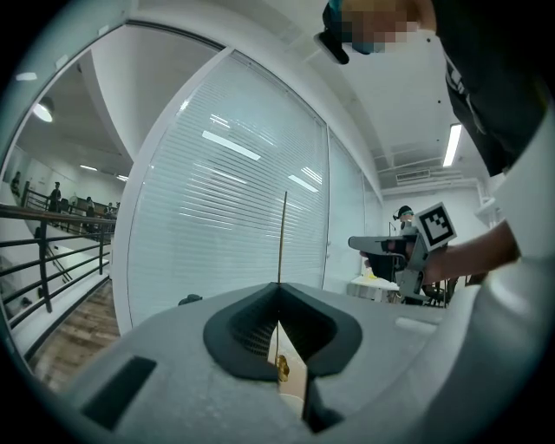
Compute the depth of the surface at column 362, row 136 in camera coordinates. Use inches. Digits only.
89.5

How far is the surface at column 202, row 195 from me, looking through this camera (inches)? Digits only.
17.4

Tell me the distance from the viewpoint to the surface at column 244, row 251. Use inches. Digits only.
21.4

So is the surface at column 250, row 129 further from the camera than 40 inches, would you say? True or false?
false

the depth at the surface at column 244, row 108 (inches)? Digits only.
22.2

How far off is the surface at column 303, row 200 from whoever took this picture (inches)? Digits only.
32.1

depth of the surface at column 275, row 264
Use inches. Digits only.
25.4

